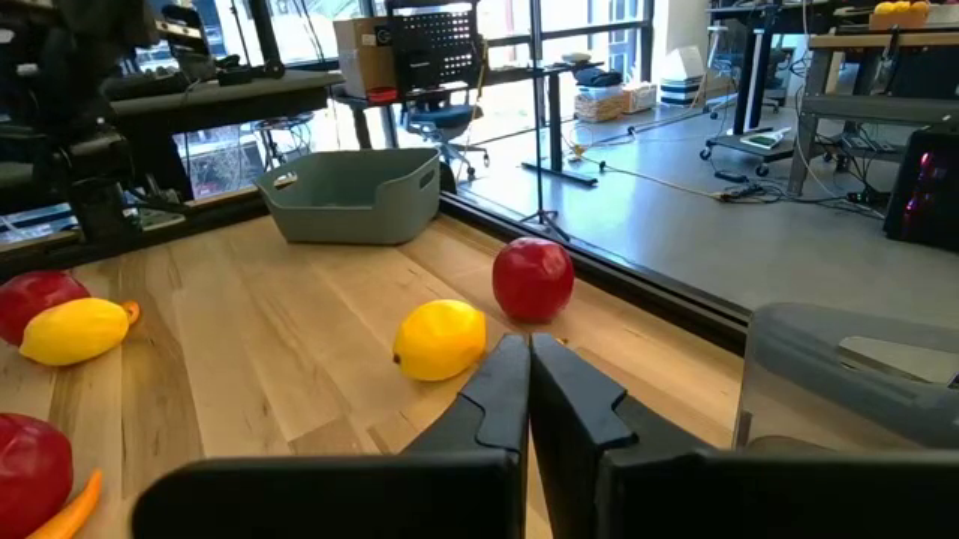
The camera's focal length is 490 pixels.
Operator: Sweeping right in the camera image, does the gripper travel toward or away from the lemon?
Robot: away from
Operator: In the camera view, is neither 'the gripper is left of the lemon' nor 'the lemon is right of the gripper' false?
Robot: no
